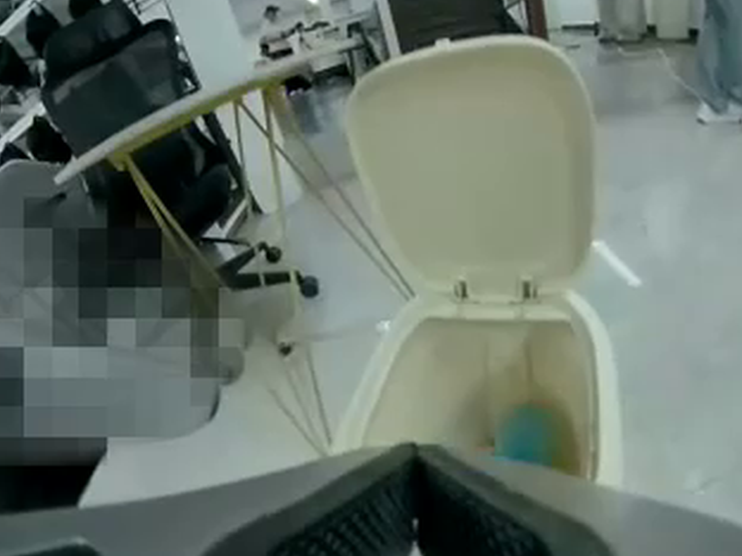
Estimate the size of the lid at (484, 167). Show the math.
True size ≈ 18.6 cm
Edges: (357, 167), (593, 167)
Size in the image = 593 - 357 = 236 px
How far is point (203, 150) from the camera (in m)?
1.074
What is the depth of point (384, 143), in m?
0.272
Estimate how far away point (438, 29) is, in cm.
350.0
